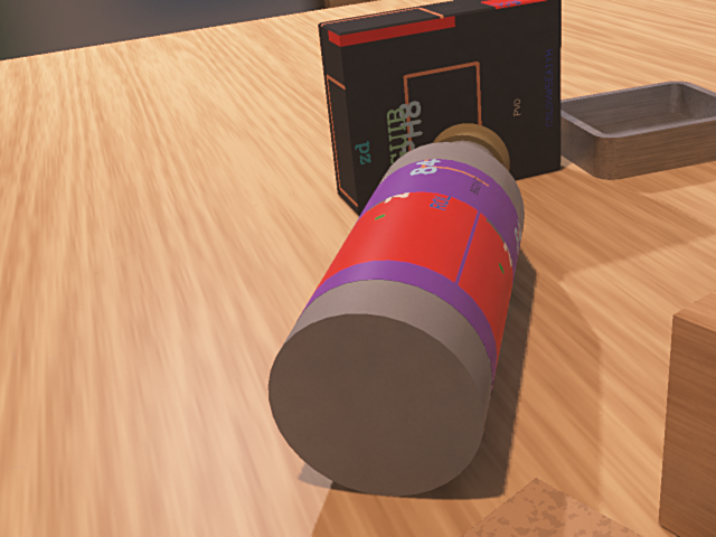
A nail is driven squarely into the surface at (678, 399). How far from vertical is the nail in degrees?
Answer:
90
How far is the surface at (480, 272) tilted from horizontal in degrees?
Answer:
53
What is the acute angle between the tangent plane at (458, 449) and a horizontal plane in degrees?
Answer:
90
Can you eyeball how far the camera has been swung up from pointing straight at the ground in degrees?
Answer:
64
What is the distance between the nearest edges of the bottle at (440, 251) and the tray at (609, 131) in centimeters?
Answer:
5.6
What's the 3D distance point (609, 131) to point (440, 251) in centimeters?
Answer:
22.1
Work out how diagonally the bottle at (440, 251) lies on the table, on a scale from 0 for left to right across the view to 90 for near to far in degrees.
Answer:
76
